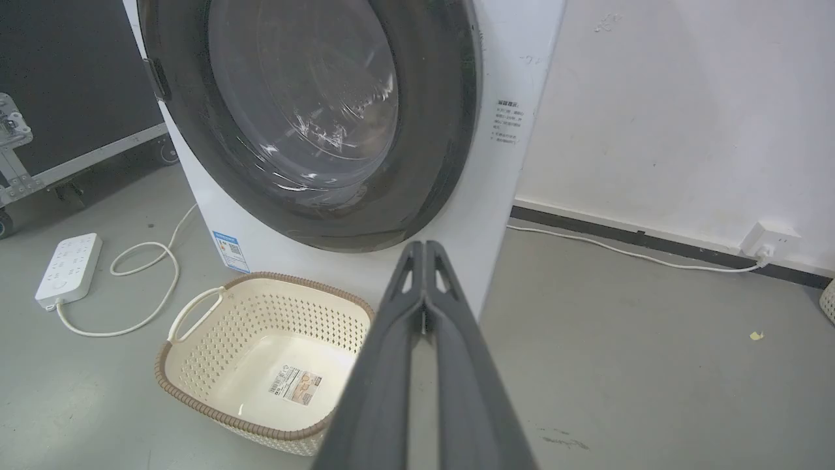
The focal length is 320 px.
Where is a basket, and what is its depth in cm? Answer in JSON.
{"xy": [256, 366], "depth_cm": 60.0}
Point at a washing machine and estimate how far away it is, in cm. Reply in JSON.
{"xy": [349, 105], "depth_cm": 45.6}
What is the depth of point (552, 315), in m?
0.737
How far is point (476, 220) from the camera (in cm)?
44.4
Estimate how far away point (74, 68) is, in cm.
83.5
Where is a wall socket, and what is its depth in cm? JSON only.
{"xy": [772, 234], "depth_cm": 76.8}
